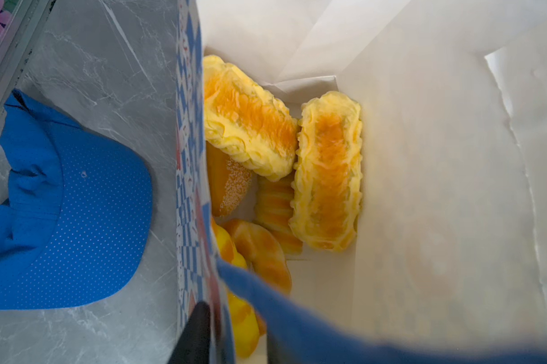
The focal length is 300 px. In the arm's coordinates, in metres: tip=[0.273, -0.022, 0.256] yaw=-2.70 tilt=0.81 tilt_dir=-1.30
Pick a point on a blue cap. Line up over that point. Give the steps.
Blue cap: at (70, 210)
Where the gripper would land: (199, 274)
Offset right in the image ≈ -0.126 m
Offset up in the image ≈ 0.059 m
Image right, in the arm's axes = (cos(yaw), sin(yaw)) = (cos(-2.70), sin(-2.70)) = (-0.904, -0.427)
Image up, in the arm's axes = (-sin(yaw), cos(yaw)) = (0.427, -0.904)
Move = offset right × image right + offset up × image up = -0.126 × (-0.904, -0.427) + 0.059 × (0.427, -0.904) = (0.139, 0.000) m
Target = tip + move = (0.273, -0.022) + (0.139, 0.000) = (0.412, -0.022) m
Length of the move = √(0.139² + 0.000²) = 0.139 m
Already lined up (within 0.02 m)? 0.139 ≥ 0.02, so no
